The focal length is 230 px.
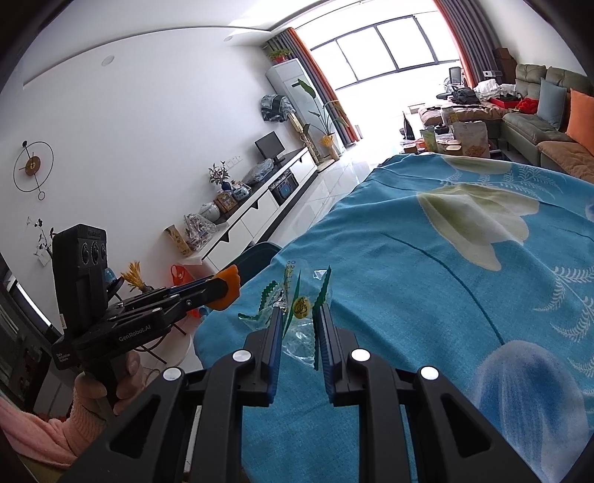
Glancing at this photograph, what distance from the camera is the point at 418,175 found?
0.980ft

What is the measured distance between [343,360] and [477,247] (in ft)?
0.570

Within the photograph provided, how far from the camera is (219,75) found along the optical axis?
204.7 centimetres

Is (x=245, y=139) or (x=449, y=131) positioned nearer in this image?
(x=449, y=131)

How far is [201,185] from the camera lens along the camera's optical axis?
1.955m

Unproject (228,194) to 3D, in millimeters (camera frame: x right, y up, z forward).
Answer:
(-659, 580, 1995)

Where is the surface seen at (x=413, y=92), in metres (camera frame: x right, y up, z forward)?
(2.269, 3.289, 3.239)

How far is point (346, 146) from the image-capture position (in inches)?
134.12

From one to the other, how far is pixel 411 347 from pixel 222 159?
96.46 inches

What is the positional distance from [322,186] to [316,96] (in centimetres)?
155.1

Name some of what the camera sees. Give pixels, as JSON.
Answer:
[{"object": "clear green-printed plastic wrapper", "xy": [297, 311]}]

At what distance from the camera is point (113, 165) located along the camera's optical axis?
127.6cm

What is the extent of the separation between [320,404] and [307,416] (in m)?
0.013

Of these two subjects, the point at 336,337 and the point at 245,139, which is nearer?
the point at 336,337

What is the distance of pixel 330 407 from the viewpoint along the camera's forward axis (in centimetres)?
13.1

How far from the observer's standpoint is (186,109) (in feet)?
5.824

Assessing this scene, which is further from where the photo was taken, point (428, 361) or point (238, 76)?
point (238, 76)

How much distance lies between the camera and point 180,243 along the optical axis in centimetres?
168.6
